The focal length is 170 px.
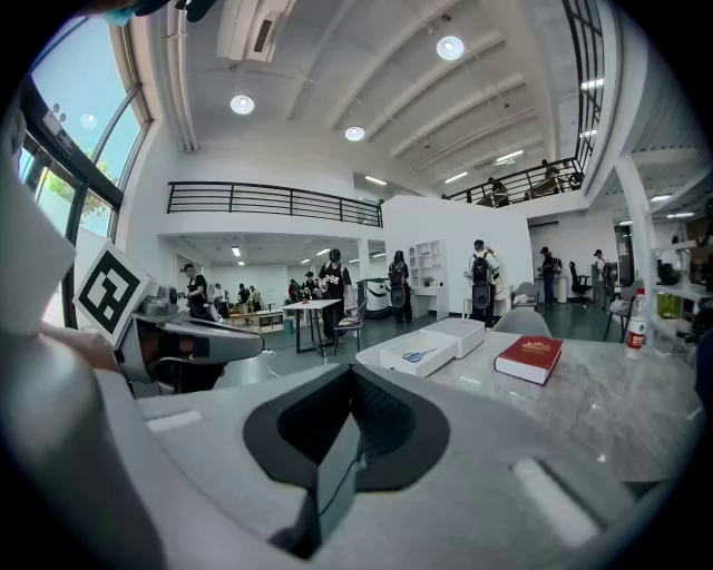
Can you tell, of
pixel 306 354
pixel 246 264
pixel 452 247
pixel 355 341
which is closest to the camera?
pixel 306 354

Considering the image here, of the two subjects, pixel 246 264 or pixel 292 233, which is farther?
pixel 246 264

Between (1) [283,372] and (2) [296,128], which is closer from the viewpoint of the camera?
(1) [283,372]

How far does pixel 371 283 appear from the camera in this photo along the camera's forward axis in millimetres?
4137

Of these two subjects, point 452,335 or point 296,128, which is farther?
point 296,128

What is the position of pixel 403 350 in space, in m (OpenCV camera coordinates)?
(0.193, 0.264, 0.612)

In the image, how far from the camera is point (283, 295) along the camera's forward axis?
7.261 meters

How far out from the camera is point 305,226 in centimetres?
400.6

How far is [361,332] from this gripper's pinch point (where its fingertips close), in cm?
326.0

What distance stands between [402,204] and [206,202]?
5.041 m

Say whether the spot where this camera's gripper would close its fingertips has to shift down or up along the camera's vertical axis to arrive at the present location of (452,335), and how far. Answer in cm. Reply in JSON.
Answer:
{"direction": "down", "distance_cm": 14.1}

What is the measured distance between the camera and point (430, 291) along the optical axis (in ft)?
12.043

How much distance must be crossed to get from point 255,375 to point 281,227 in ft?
10.481

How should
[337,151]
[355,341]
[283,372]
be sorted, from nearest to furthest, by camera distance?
[283,372], [355,341], [337,151]

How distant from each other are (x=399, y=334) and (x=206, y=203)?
495.4cm

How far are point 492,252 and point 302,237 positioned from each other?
14.646ft

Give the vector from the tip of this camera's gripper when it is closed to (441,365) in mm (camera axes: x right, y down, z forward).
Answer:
(295, 222, 377)

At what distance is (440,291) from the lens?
3502 millimetres

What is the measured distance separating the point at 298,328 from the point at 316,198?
365.3 centimetres

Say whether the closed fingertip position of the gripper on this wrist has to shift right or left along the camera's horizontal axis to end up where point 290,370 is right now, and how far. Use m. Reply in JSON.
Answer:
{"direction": "left", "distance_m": 0.755}

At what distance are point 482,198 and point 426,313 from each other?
3853 mm

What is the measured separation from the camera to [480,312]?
2.643 metres

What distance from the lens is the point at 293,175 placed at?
4.104 m

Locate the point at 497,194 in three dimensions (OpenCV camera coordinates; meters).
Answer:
(4.169, -2.554, 3.688)

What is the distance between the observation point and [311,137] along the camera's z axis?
14.074ft

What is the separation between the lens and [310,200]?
14.093 ft

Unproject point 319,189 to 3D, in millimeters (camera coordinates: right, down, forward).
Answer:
(-1003, -2672, 4473)
